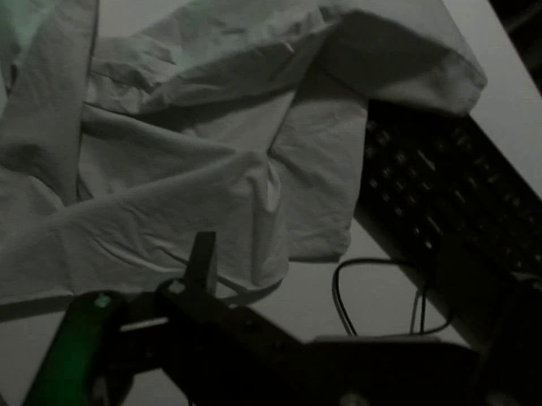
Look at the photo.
nearer of the point at 202,263 and the point at 124,79:
The point at 202,263
the point at 353,135 depth from viewpoint:
40.6 cm
camera range to the point at 540,208:
43.5 cm
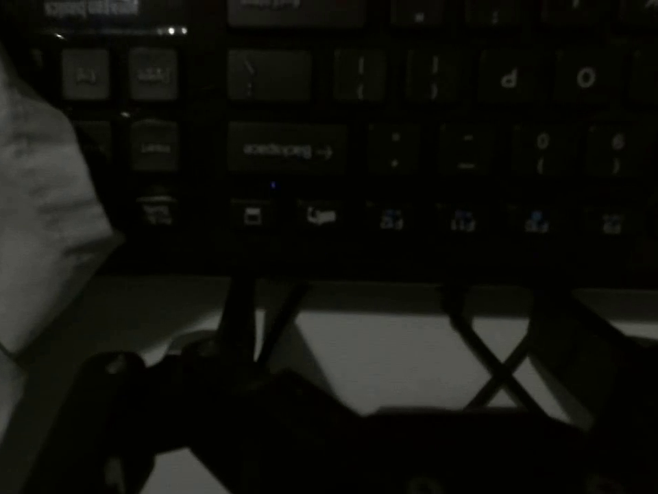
nearer of the point at 378,297 and the point at 486,96:
The point at 486,96
the point at 91,143 depth from viewpoint:
13.7 cm
camera range to the point at 88,374:
10.1 cm
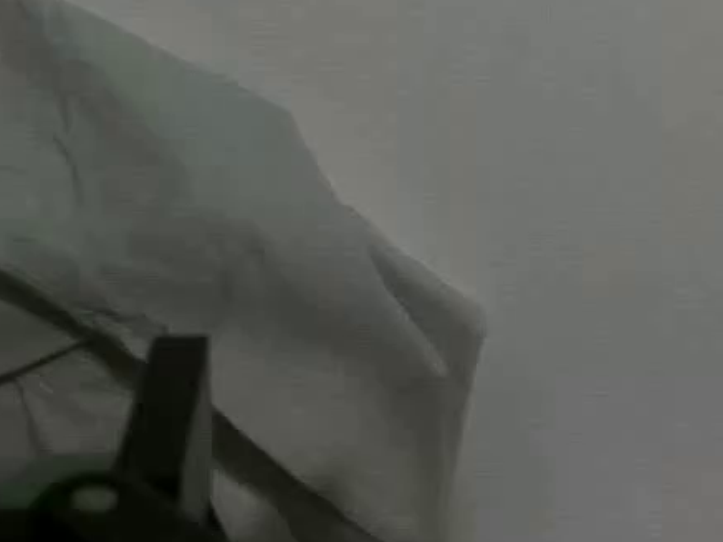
the point at 114,4 depth from viewpoint:
49.0 cm
camera range to the point at 83,152:
49.3 cm
